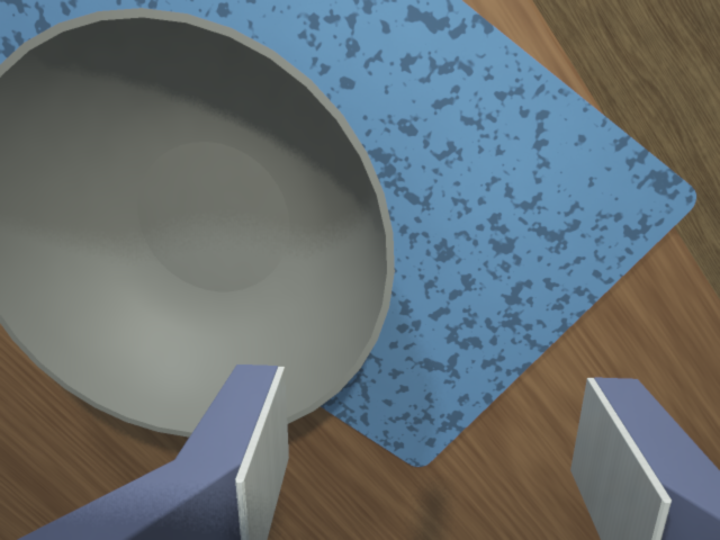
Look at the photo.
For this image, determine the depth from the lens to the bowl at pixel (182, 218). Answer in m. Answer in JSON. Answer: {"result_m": 0.274}
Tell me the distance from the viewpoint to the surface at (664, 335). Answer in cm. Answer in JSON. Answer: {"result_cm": 27.8}
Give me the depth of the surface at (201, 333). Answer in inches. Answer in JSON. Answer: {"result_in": 11.4}
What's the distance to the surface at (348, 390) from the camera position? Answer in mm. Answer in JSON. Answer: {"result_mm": 308}
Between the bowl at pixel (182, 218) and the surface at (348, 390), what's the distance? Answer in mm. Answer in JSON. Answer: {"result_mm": 130}
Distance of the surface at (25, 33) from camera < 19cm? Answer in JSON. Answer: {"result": false}
